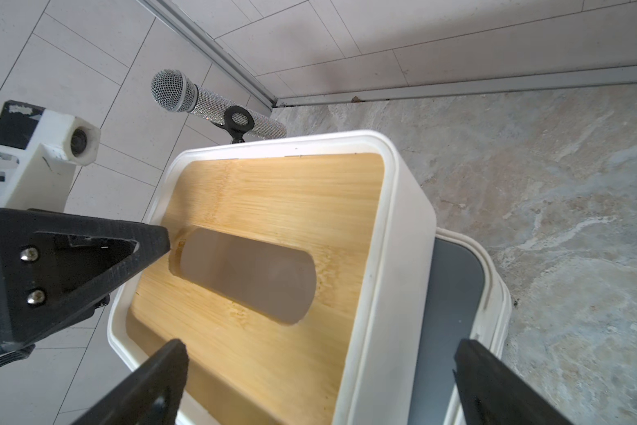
**Flicking between left and right images of a stereo camera here, which would appear to jump more: the matte grey lid at column 451, row 295 or the glittery microphone at column 212, row 104?**
The matte grey lid

**To get the glittery microphone at column 212, row 104 sliding away from the matte grey lid at column 451, row 295, which side of it do I hit, right or left, camera view?**
Right

**Cropping steadily from the right border, which object starts losing pixels first: the glittery microphone at column 212, row 104 or the matte grey lid at column 451, row 295?**
The matte grey lid

**If an ultrasonic sensor beside the lens pinged both, which echo would return first: the matte grey lid at column 451, row 295 or the glittery microphone at column 212, row 104?**
The matte grey lid

**If you read the image row by row starting at the top edge, which of the glittery microphone at column 212, row 104 or the matte grey lid at column 451, row 295 comes up first?**
The glittery microphone

